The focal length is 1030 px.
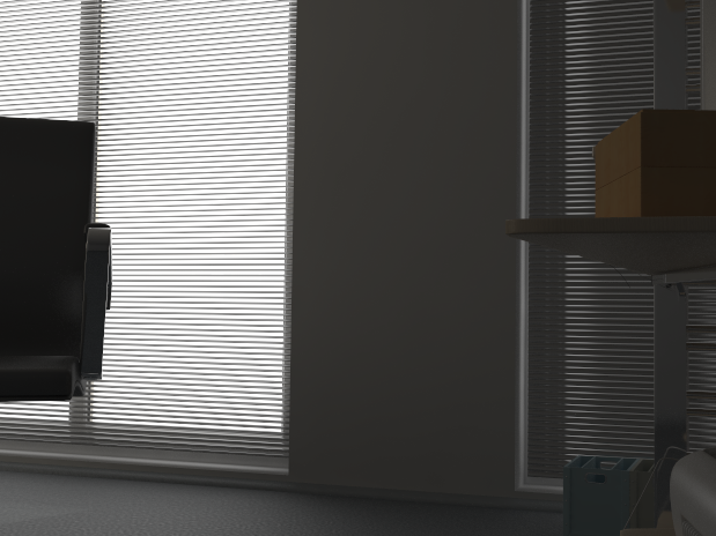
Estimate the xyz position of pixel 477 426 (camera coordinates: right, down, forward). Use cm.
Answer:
(39, 52, 333)

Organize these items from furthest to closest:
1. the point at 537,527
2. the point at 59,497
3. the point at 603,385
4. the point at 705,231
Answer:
the point at 59,497 > the point at 603,385 > the point at 537,527 > the point at 705,231

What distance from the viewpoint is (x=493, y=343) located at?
3.32 metres

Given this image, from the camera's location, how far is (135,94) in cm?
409

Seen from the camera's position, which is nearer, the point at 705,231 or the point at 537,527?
the point at 705,231

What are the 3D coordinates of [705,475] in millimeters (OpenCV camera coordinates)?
(459, 275, 1335)

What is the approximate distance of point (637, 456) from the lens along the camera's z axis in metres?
3.19

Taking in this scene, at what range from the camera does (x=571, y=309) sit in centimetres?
329

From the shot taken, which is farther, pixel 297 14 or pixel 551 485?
pixel 297 14

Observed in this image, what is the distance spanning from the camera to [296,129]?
3615mm

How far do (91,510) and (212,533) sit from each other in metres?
0.53

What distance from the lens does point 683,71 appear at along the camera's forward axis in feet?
7.52

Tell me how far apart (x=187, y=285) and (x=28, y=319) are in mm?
1657

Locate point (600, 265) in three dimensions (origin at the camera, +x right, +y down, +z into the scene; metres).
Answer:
(0.78, -0.01, 3.26)

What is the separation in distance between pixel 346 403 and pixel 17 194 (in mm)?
1577

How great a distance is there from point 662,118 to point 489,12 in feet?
8.00

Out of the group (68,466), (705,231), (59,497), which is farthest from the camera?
(68,466)

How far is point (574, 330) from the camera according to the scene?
3289 millimetres

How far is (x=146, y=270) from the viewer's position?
12.8ft

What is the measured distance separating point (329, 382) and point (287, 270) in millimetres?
436

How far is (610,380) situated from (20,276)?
1.87 m

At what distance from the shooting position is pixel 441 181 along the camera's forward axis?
340cm

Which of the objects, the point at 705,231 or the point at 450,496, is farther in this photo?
the point at 450,496
